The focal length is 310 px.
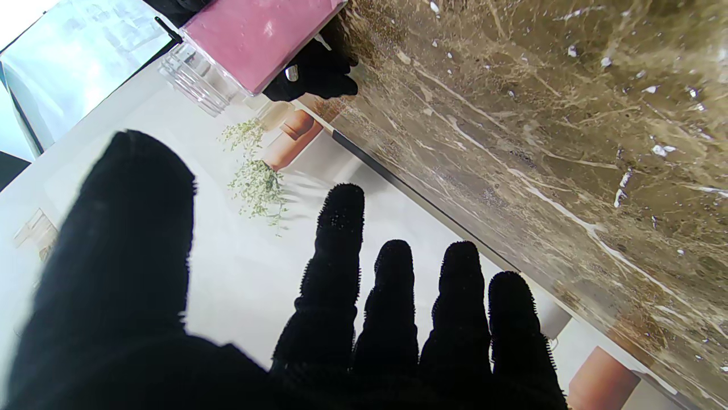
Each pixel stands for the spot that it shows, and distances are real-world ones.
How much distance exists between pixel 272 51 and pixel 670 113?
8.87 inches

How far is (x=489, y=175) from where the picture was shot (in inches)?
11.27

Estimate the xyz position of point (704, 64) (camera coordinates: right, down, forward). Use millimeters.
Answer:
(119, -51, 106)

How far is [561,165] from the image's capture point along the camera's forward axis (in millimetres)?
204

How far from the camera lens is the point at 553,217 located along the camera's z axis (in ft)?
0.854

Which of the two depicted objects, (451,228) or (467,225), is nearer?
(467,225)

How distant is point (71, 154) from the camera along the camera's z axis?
0.921 m

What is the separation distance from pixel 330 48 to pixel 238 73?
13.1cm

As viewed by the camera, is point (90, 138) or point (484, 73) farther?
point (90, 138)

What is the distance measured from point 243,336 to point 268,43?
1.871 feet

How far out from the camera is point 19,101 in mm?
1730

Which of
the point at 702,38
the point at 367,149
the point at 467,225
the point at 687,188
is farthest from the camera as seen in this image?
the point at 367,149

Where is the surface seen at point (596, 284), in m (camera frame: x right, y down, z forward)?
(0.221, 0.072, 0.298)

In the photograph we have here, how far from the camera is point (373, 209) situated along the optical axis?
2.149ft

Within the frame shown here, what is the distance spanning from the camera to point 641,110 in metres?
0.137

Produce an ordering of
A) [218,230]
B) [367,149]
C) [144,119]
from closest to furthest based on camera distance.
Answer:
1. [367,149]
2. [218,230]
3. [144,119]

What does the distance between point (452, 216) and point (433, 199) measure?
3.8cm

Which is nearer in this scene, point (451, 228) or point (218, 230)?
point (451, 228)

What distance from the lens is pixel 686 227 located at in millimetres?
167

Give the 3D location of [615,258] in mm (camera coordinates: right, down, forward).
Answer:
(193, 38, 241)

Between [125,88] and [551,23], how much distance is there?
1.258 metres

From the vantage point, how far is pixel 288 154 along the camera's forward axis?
29.89 inches

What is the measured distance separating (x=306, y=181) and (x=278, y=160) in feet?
0.322
